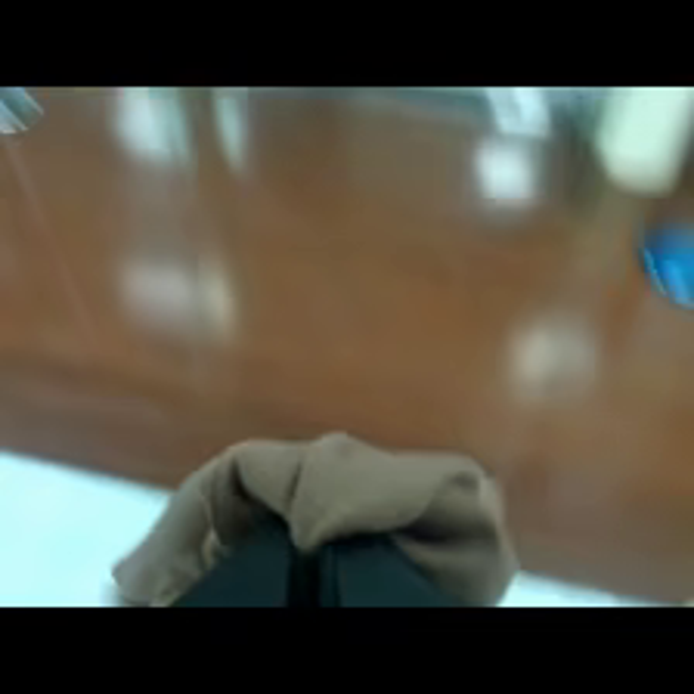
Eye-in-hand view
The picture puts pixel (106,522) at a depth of 72.1 cm.
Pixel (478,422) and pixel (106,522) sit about 39.5 cm from each other.
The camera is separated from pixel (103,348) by 77.7 cm.
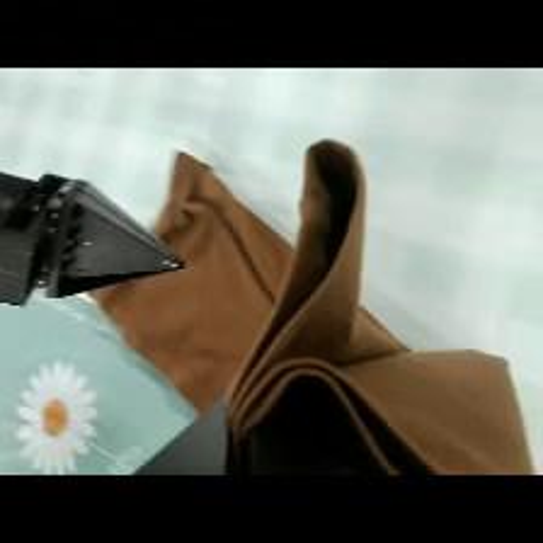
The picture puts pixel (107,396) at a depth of 58.7 cm.
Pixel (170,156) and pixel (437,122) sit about 27.4 cm from each other.
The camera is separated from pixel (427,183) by 45.8 cm.
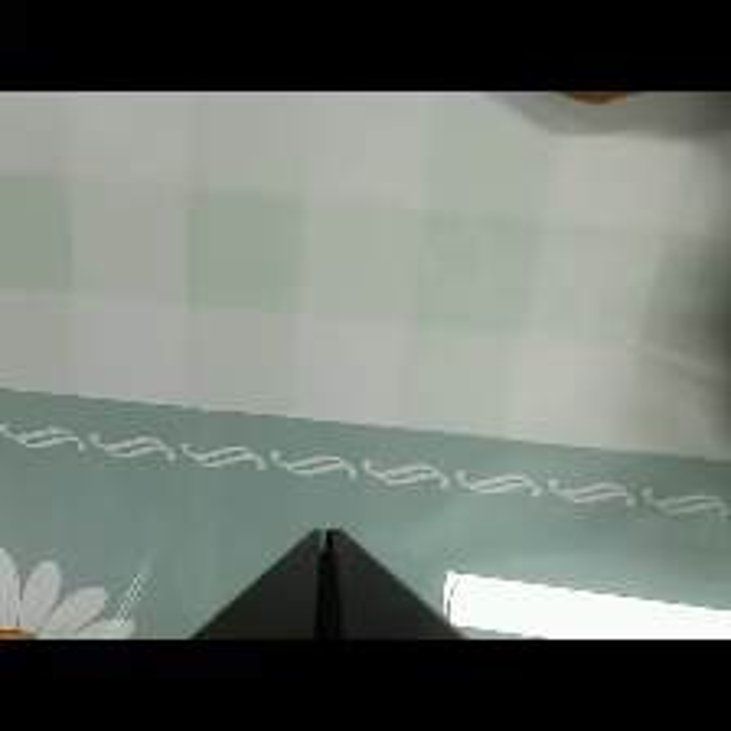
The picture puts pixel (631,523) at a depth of 30.5 cm.
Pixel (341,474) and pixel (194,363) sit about 7.4 cm from each other.
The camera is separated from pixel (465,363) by 28.1 cm.
